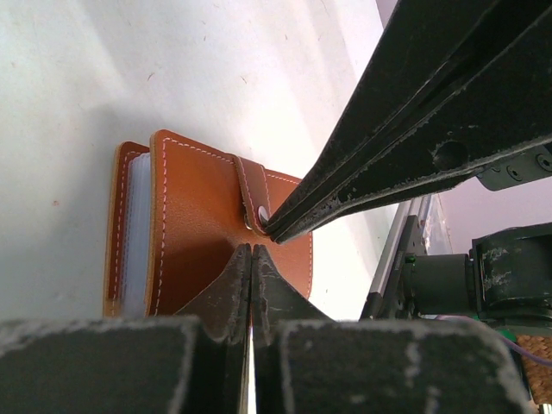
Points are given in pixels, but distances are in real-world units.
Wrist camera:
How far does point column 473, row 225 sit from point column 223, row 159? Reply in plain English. The estimated distance from point column 473, row 225 to point column 223, row 159 is 64.8 cm.
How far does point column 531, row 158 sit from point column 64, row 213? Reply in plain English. The estimated distance from point column 531, row 158 to point column 64, row 213 is 14.9 cm.
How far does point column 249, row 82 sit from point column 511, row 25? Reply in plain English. The estimated distance from point column 249, row 82 to point column 511, row 25 is 16.1 cm.
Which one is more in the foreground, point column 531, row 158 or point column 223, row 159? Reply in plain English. Measured from the camera, the closer of point column 531, row 158 and point column 223, row 159 is point column 531, row 158.
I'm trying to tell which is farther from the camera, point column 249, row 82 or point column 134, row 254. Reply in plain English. Of point column 249, row 82 and point column 134, row 254, the one sitting further away is point column 249, row 82.
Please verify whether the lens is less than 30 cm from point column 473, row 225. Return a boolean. False
